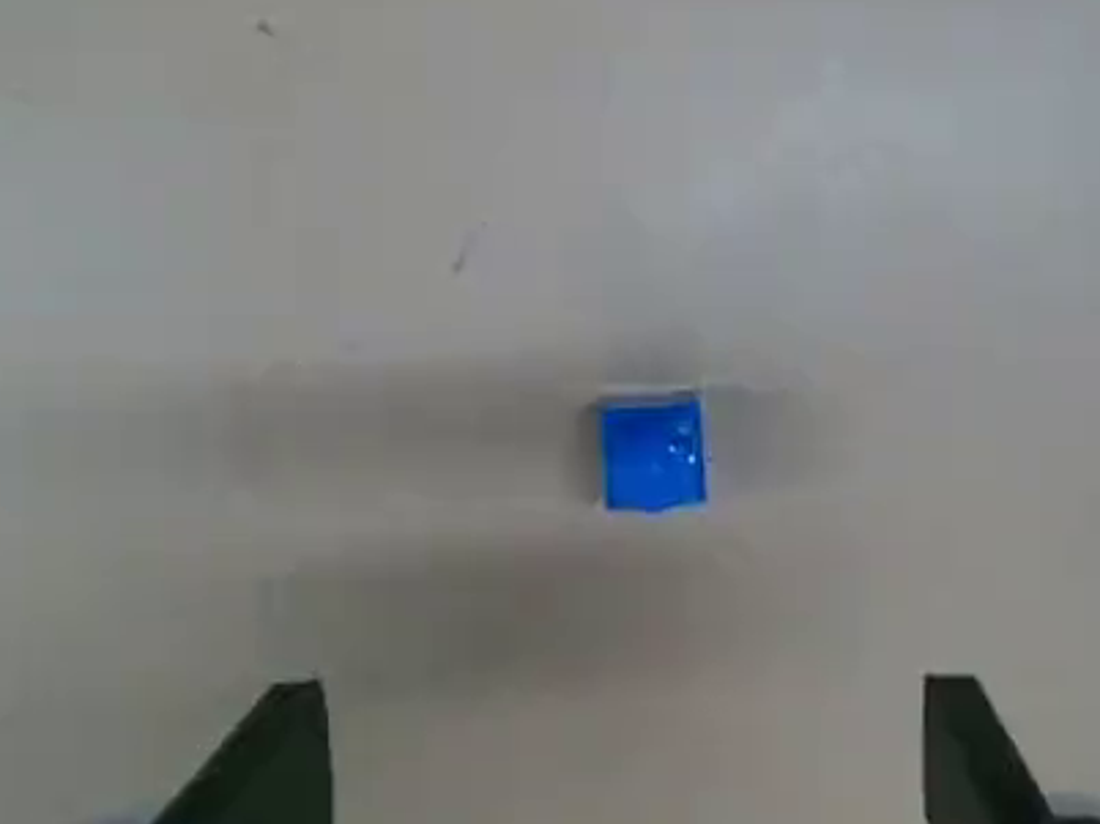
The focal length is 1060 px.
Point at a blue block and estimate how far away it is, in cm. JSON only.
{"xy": [649, 436], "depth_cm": 32.0}
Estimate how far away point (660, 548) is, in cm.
35.4
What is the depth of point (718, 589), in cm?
35.5
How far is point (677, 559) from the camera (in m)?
0.355
